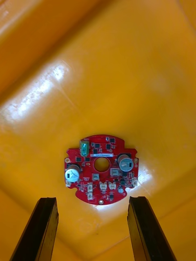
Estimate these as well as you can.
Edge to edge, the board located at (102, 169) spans 91mm.
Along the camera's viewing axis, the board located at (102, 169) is 201mm out.
